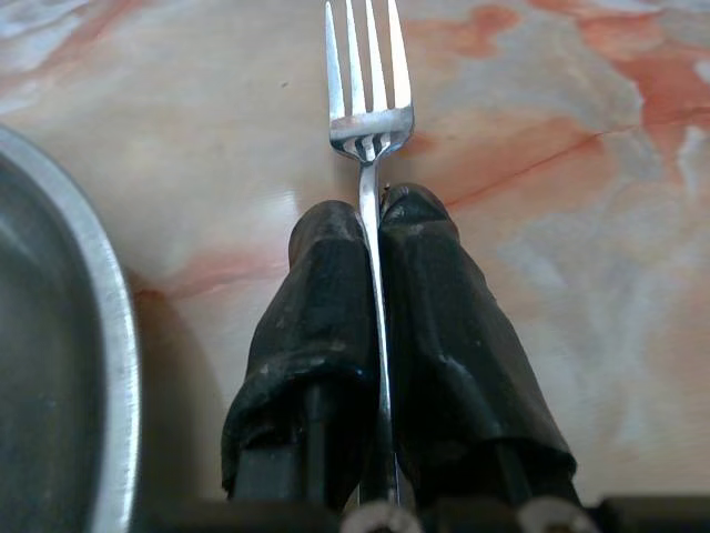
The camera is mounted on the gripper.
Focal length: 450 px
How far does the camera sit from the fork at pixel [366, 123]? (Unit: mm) about 116 mm
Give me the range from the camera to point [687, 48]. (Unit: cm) about 15 cm
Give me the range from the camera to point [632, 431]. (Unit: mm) about 90 mm
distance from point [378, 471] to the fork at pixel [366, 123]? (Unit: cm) about 8 cm
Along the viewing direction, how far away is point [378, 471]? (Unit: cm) about 7 cm
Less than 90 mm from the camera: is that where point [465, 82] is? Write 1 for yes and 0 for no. 0
